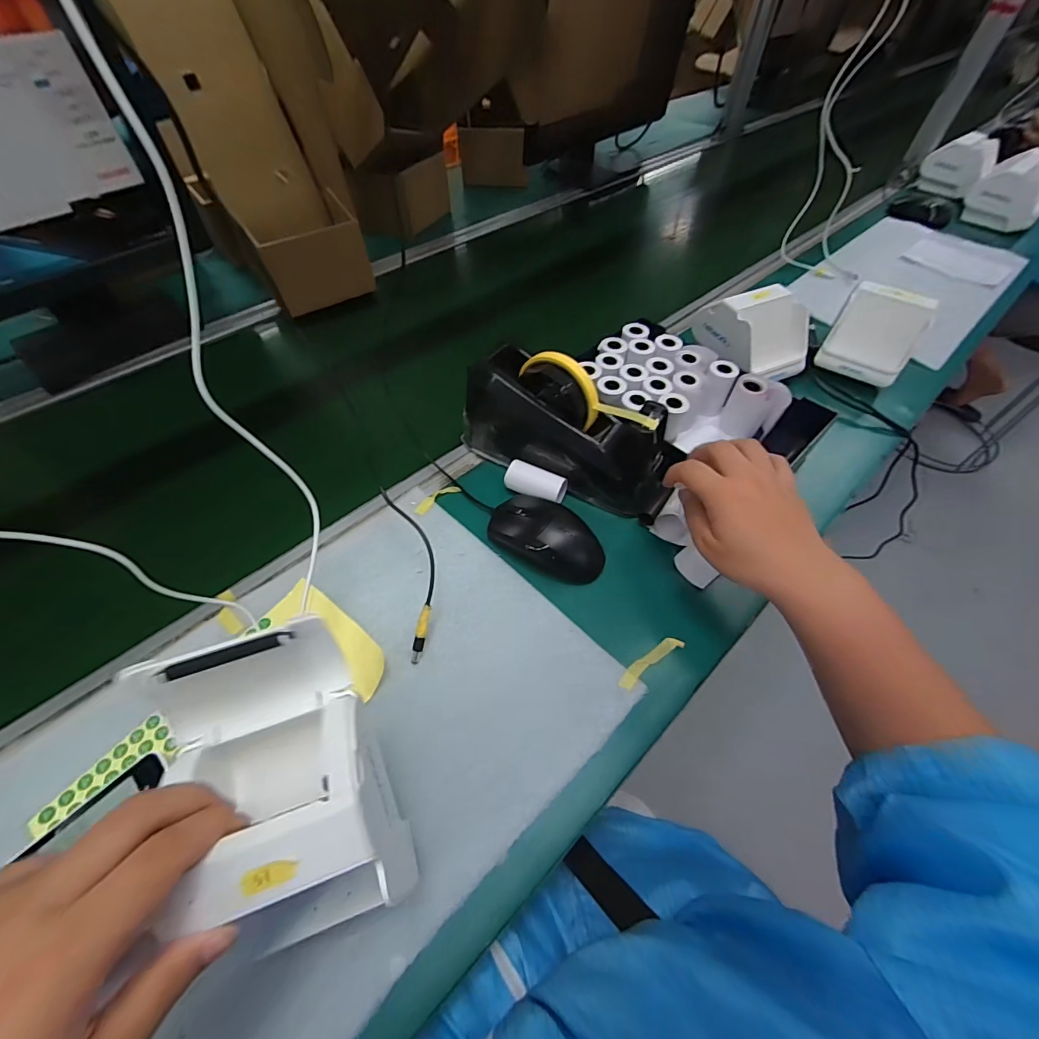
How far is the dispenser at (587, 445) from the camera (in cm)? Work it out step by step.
Edge pixels: (471, 367), (684, 458)
Actual size ≈ 23.2 cm
Size in the image = √((684 − 471)² + (458 − 367)²) = 232 px
Focal length ≈ 450 px
Distance = focal length × actual size ÷ size in the image = 450 × 23.2 ÷ 232 = 45.0 cm
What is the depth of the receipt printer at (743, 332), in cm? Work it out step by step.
Edge pixels: (690, 330), (808, 330)
Actual size ≈ 14.7 cm
Size in the image = 808 − 690 = 118 px
Distance = focal length × actual size ÷ size in the image = 450 × 14.7 ÷ 118 = 56.1 cm
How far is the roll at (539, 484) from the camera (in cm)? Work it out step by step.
Edge pixels: (505, 471), (565, 494)
Actual size ≈ 6.6 cm
Size in the image = √((565 − 505)² + (494 − 471)²) = 64 px
Distance = focal length × actual size ÷ size in the image = 450 × 6.6 ÷ 64 = 46.4 cm
